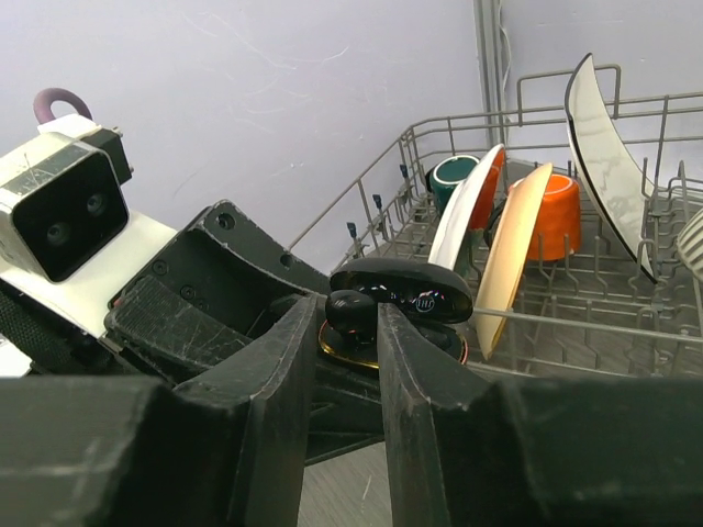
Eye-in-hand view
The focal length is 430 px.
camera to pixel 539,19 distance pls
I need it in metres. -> Approximately 0.691 metres.
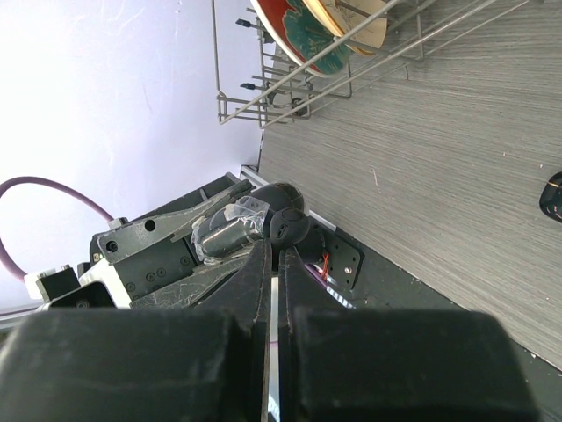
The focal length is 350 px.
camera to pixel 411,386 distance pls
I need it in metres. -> Approximately 0.030 metres.
